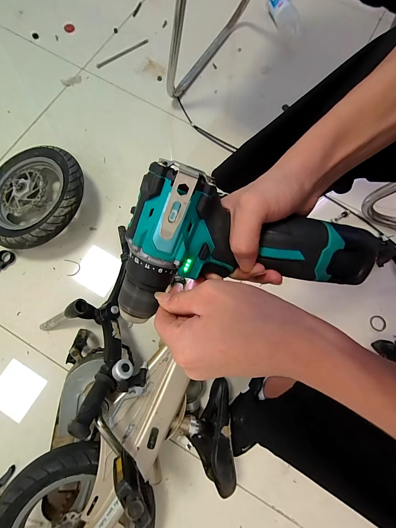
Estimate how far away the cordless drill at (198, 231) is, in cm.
23.7
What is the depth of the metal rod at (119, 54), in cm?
85.7
